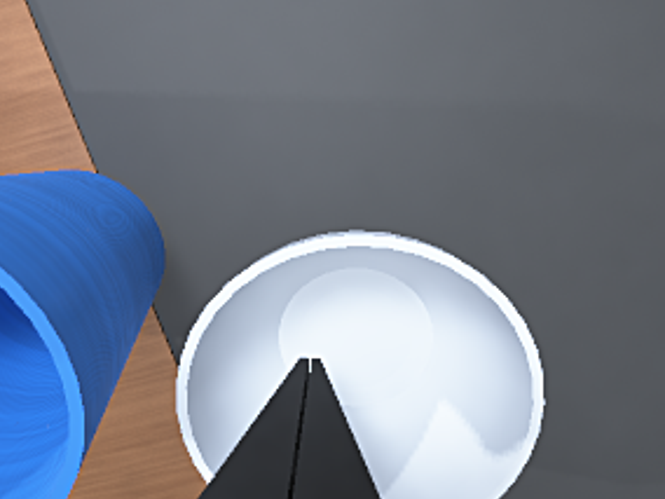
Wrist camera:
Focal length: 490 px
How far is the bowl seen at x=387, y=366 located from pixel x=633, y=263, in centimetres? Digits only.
10
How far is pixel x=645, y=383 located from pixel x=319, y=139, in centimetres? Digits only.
15
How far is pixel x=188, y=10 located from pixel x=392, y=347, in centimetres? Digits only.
14
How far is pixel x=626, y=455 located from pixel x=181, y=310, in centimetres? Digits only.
18
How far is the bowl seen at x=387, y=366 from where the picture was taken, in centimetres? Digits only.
19
